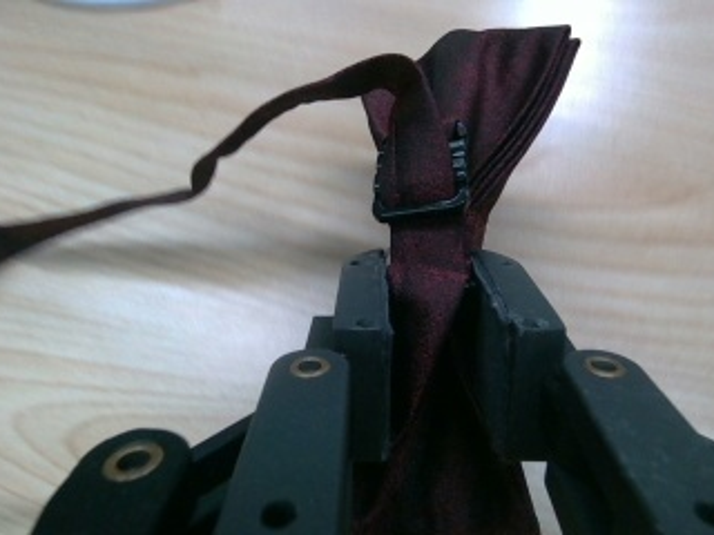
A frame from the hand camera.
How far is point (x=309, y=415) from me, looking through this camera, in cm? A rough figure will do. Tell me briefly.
From the lens, point (x=309, y=415) is about 6cm away.

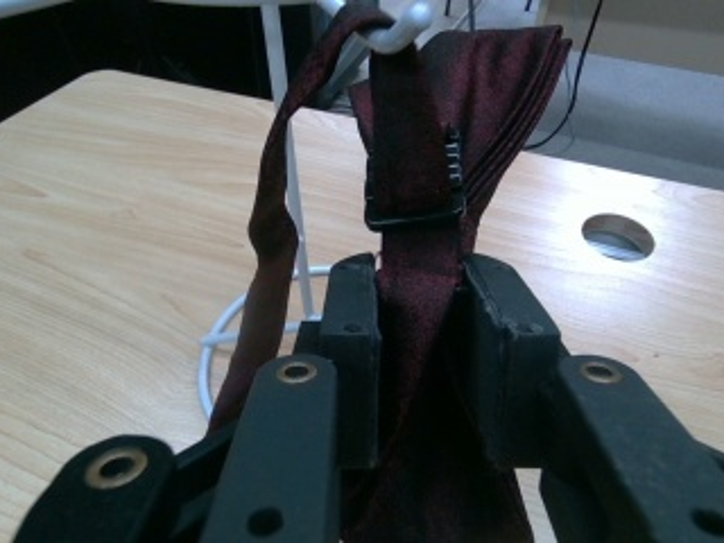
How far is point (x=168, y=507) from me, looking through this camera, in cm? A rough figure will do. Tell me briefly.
From the lens, point (x=168, y=507) is about 6cm away.

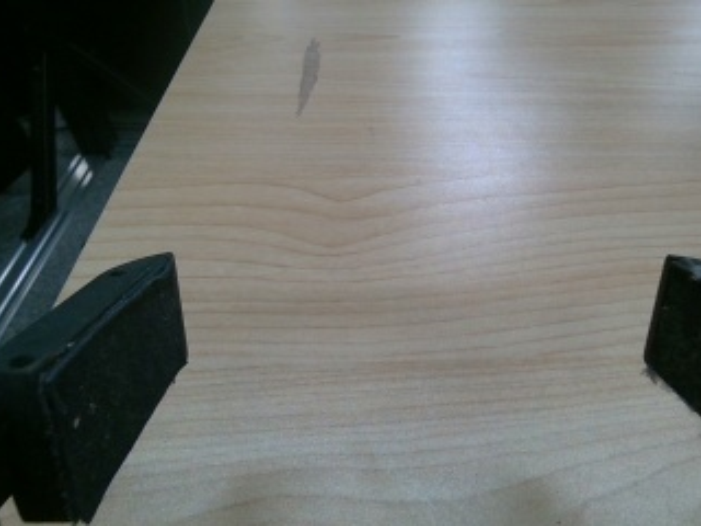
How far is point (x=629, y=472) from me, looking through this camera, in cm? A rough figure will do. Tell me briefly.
From the lens, point (x=629, y=472) is about 11cm away.

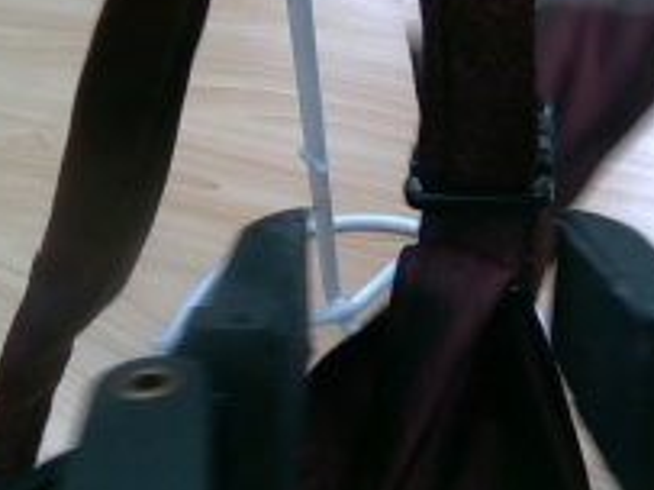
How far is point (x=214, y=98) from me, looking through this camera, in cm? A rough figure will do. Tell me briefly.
From the lens, point (x=214, y=98) is about 35cm away.

